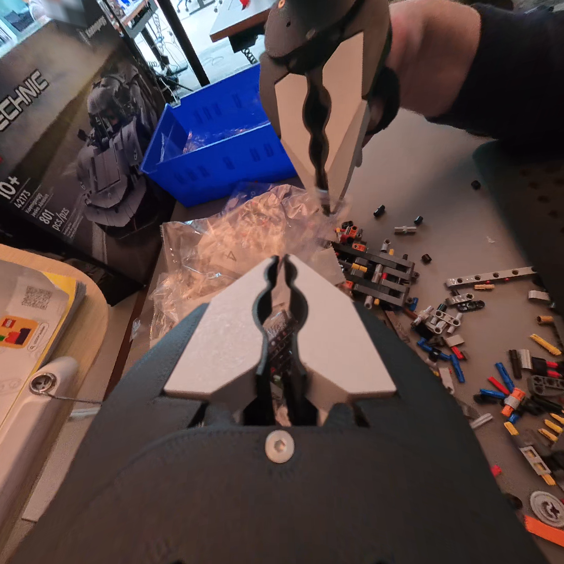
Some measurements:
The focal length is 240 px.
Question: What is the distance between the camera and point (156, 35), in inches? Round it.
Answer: Approx. 116 in.

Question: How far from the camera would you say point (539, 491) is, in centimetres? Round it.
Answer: Approx. 17 cm.

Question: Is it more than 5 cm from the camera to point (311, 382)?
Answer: Yep.

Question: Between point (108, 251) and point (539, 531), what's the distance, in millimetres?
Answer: Approx. 516 mm.

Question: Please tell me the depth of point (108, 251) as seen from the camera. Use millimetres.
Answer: Approx. 349 mm.

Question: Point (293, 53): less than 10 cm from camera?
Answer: Nope.

